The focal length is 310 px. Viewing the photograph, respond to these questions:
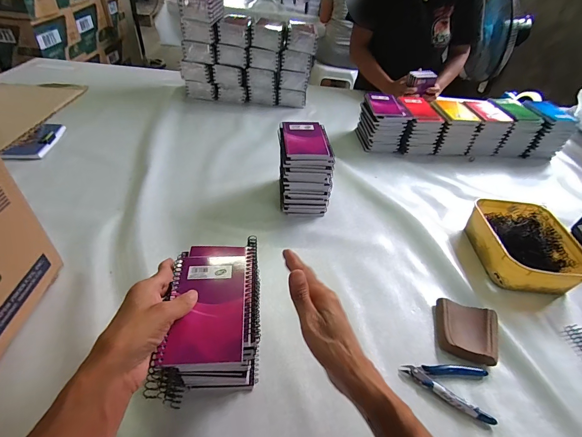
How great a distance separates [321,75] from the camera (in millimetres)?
2300

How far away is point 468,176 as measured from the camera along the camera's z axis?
880 mm

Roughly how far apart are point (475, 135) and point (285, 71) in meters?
0.613

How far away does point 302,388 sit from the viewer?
0.410 meters

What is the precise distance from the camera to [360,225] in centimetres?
66.5

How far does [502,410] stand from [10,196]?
70.1cm

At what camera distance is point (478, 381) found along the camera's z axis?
438 mm

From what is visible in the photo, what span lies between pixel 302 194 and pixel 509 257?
386 millimetres

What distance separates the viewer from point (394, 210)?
0.705 meters

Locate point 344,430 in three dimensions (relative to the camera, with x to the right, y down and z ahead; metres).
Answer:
(0.065, 0.258, 0.378)

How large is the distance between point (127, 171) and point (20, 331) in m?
0.404

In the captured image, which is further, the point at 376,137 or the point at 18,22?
the point at 18,22

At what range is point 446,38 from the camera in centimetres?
113.4

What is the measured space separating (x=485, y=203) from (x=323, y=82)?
80.55 inches

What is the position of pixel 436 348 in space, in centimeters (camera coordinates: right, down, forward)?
(22.0, 19.6, 46.9)

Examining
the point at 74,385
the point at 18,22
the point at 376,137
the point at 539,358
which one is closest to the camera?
the point at 74,385

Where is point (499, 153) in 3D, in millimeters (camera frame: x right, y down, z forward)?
(639, -197, 952)

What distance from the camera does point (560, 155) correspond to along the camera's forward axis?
0.990 m

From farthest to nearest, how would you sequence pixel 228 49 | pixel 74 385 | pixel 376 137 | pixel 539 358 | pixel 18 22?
pixel 18 22, pixel 228 49, pixel 376 137, pixel 539 358, pixel 74 385

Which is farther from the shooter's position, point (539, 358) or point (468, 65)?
point (468, 65)

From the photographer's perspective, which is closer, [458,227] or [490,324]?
[490,324]

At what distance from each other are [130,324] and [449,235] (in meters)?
0.641

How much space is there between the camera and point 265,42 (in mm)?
961
